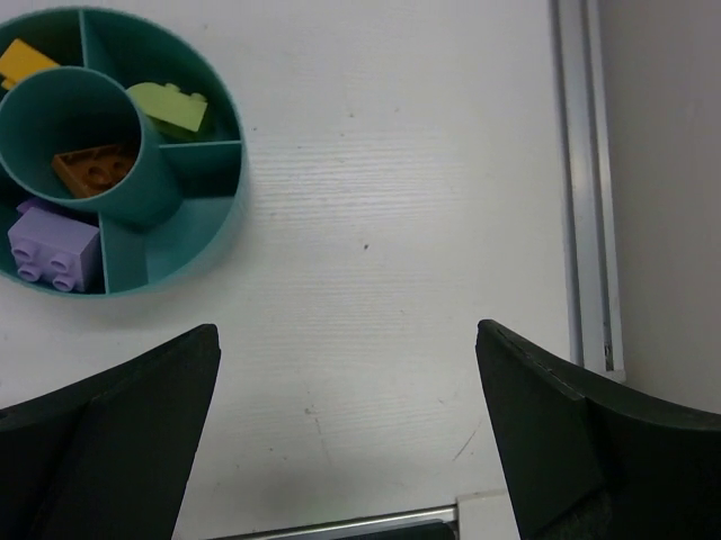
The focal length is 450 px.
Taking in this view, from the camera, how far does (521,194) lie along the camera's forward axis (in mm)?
369

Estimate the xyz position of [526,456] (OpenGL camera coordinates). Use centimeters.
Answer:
(3.8, -4.3, -10.3)

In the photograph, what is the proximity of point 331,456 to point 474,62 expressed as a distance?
1.097ft

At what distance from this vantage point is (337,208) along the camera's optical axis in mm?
339

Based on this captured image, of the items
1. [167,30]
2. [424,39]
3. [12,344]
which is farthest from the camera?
[424,39]

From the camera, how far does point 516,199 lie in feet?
1.208

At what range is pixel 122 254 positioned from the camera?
0.243 meters

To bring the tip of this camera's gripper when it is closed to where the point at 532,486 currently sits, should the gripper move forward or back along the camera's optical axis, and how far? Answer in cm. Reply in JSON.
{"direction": "back", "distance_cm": 4.8}

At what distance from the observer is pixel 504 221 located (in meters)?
0.365

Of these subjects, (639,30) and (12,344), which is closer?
(12,344)

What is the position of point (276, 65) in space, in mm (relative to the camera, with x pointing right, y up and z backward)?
(-65, 157, -334)

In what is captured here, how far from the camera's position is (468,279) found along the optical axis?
0.358 meters

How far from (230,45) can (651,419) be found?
0.354 metres

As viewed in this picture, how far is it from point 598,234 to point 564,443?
0.371m

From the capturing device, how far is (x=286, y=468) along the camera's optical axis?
32.6 centimetres

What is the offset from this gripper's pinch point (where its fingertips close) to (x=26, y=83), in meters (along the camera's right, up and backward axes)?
(-0.144, 0.103, -0.046)

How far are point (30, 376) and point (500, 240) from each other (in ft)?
1.170

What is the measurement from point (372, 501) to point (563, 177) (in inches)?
12.46

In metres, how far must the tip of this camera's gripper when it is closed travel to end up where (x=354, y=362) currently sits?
0.195

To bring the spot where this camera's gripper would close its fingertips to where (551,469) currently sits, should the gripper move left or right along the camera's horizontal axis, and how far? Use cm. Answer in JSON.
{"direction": "right", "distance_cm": 4.4}

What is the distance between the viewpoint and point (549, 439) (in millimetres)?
91

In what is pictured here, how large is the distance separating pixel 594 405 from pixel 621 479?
0.52 inches

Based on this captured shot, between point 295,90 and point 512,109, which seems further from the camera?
point 512,109

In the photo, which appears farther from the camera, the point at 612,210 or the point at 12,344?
the point at 612,210

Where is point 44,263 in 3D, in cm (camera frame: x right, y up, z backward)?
(-15.3, 0.4, -21.1)

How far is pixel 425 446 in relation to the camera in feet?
1.135

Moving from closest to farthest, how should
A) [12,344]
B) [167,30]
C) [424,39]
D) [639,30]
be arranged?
[167,30] < [12,344] < [424,39] < [639,30]
